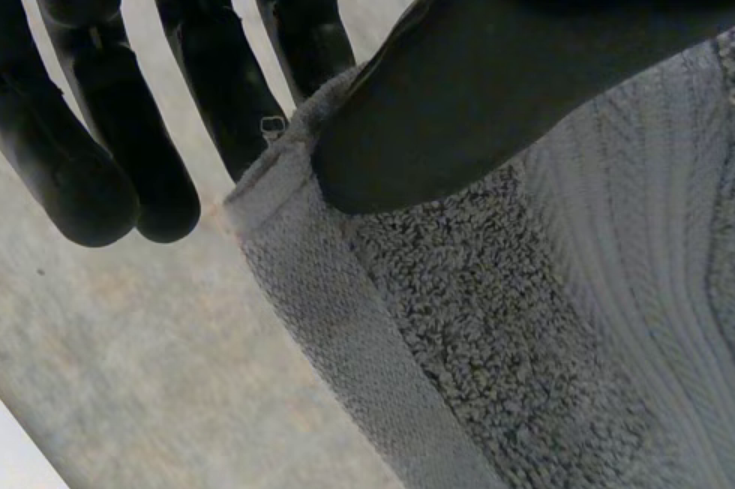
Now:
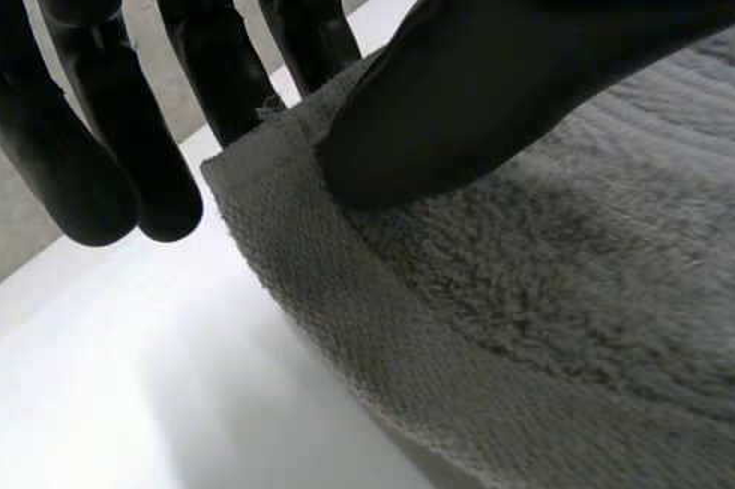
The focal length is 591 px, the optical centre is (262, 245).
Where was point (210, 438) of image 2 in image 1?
out of view
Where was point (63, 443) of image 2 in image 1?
out of view
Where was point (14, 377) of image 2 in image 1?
out of view
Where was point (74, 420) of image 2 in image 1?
out of view
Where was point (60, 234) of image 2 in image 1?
out of view
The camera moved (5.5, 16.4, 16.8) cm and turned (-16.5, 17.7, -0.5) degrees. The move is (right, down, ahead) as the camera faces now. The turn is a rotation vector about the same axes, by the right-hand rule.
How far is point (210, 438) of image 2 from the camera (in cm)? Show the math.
Match in image 1: out of view, so can't triangulate
Depth ≈ 21.0 cm
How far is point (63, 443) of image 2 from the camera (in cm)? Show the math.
Match in image 1: out of view, so can't triangulate
Depth ≈ 26.7 cm
